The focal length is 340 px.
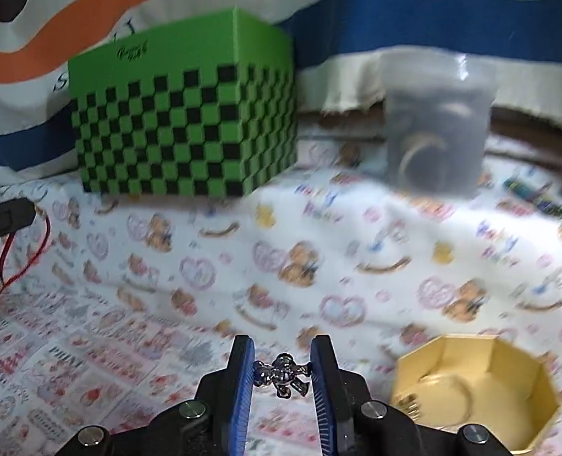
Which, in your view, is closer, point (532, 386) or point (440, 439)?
point (440, 439)

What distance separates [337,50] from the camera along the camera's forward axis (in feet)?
0.765

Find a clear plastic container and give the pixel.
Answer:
(438, 123)

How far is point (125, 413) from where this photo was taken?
203 mm

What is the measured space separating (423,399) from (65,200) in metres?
0.403

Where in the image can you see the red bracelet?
[24, 261]

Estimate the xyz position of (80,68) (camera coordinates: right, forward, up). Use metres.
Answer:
(-0.171, 0.230, 0.142)

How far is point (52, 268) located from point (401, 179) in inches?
16.81

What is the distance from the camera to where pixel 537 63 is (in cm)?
20.2

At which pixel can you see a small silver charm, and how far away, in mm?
[282, 376], 116 mm

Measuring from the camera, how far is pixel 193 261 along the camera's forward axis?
0.289 metres

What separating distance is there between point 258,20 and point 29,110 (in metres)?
0.288

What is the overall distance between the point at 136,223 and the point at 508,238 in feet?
1.001

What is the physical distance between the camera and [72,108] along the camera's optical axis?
0.248m

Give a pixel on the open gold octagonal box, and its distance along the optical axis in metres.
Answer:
(480,398), 0.202 metres

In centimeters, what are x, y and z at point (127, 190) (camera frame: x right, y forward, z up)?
(-12.7, 26.0, 3.3)

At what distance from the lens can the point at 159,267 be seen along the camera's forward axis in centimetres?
30.5

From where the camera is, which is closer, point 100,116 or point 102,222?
point 100,116

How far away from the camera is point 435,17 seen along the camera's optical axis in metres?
0.218

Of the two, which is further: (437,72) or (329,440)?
(437,72)

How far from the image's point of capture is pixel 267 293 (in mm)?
274
